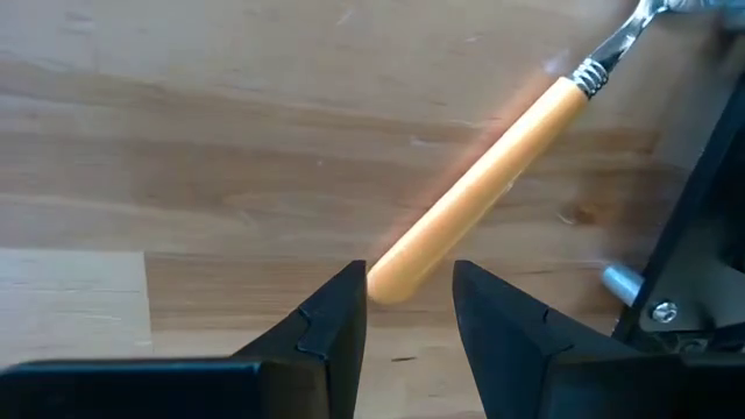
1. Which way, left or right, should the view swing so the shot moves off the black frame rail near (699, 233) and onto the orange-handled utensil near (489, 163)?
left
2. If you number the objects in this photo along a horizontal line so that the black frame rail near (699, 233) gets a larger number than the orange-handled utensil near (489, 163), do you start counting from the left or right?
left
